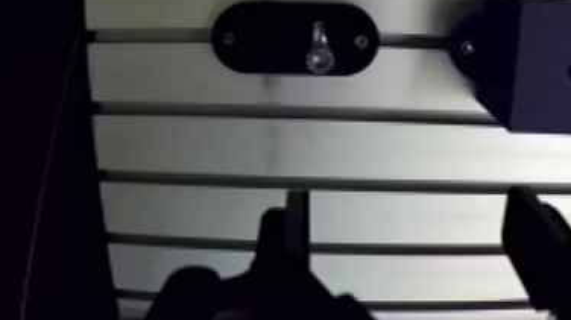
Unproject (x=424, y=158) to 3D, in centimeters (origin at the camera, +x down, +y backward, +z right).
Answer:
(-0.1, -38.9, 9.4)

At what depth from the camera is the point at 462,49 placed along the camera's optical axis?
353mm

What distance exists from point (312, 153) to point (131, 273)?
0.555ft

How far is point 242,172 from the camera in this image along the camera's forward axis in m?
0.399

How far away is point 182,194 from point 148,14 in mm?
128

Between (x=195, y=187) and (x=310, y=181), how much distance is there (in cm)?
8.1

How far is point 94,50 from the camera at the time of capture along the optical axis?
1.228 feet

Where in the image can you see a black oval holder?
(295,38)

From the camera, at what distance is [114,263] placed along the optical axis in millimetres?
429

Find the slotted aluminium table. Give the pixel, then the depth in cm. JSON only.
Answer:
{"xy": [427, 147], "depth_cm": 38.7}

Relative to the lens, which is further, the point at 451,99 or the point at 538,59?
the point at 451,99

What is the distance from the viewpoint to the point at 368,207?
0.402 m

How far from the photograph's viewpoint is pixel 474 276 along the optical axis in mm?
418

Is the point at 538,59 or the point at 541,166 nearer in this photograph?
the point at 538,59

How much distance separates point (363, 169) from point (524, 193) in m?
0.232

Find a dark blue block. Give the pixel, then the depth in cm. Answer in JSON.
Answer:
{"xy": [555, 64], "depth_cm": 29.3}

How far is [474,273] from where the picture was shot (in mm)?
417

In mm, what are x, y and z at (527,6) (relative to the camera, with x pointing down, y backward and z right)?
(-82, -284, 128)

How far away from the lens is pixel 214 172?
0.400m

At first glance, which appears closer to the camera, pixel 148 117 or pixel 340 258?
pixel 148 117
